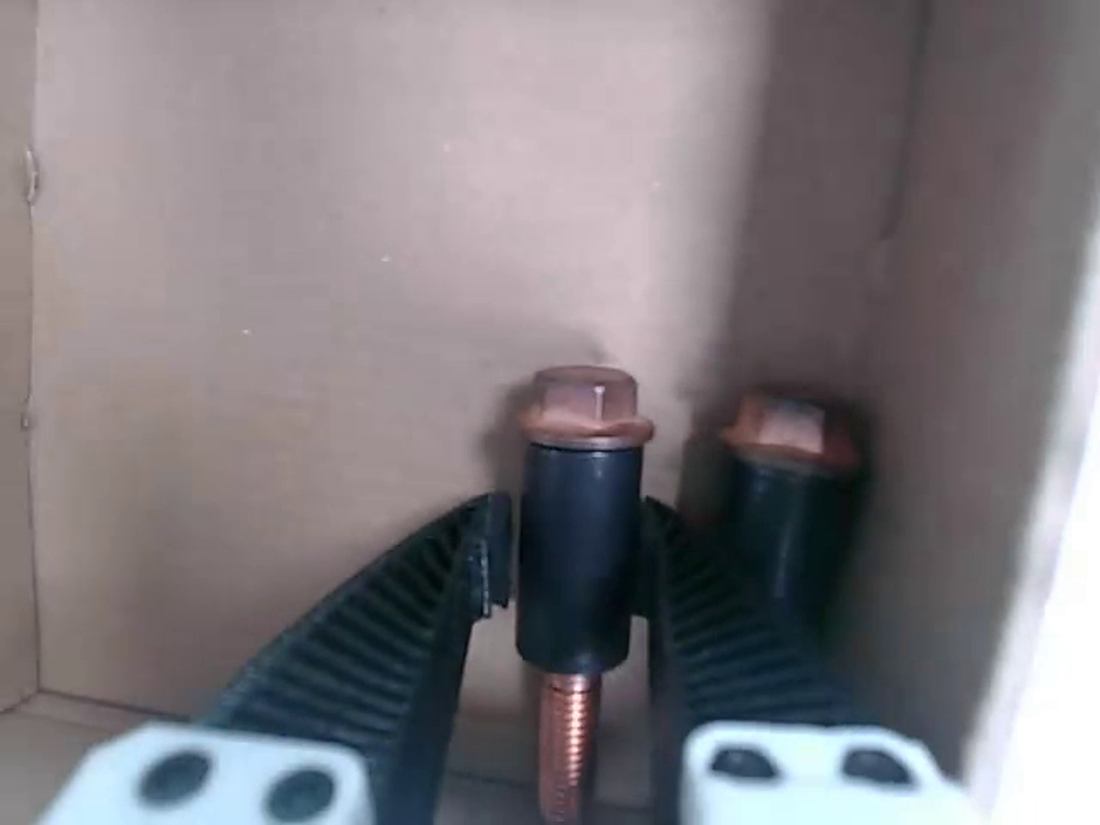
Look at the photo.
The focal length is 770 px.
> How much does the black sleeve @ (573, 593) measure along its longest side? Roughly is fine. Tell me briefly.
4 centimetres or so.
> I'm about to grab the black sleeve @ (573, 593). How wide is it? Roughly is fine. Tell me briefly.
roughly 2 centimetres
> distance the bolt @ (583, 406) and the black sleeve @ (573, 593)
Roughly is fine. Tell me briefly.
Best guess: 3 centimetres.
